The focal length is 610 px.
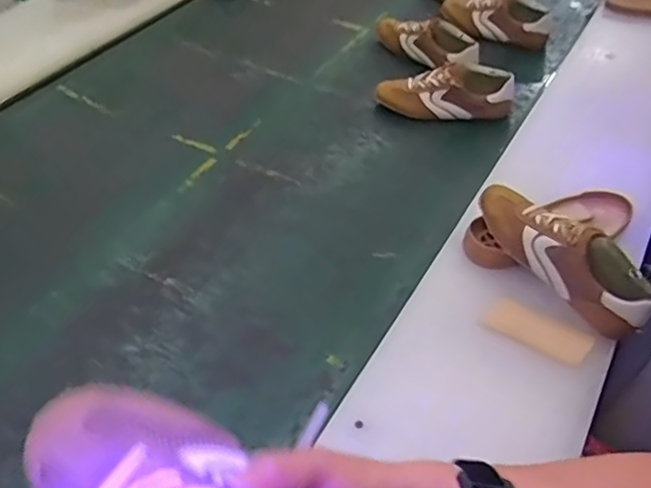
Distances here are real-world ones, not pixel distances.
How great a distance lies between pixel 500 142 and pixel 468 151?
0.067m

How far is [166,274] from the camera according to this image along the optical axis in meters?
0.883

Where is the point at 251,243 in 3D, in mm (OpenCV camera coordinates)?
(-110, -1, 919)

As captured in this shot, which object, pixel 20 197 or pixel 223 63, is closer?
pixel 20 197

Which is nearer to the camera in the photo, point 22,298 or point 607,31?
point 22,298

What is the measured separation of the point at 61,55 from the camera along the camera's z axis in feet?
4.209

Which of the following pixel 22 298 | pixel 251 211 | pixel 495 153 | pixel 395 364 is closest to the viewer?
pixel 395 364

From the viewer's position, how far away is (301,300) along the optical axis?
84.3cm

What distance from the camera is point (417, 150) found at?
1076 mm

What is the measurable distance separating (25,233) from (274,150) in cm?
42.5

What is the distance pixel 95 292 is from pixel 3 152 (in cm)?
41.1

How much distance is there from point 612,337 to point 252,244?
1.651ft

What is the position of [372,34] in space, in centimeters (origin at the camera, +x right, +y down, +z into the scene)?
(10.8, -47.7, 139.5)

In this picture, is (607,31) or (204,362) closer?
(204,362)

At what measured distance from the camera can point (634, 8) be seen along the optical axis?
1.310 metres

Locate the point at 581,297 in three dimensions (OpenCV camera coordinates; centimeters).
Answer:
(30.7, 6.4, 72.7)

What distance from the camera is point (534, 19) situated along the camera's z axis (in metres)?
1.314

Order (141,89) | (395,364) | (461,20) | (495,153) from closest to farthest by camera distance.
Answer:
(395,364), (495,153), (141,89), (461,20)

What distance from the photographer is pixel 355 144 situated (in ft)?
3.705

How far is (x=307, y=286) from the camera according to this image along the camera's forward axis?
85.9 centimetres

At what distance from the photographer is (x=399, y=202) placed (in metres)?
0.960

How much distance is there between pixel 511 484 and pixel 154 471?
0.670 ft

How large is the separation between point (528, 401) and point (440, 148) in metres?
0.539
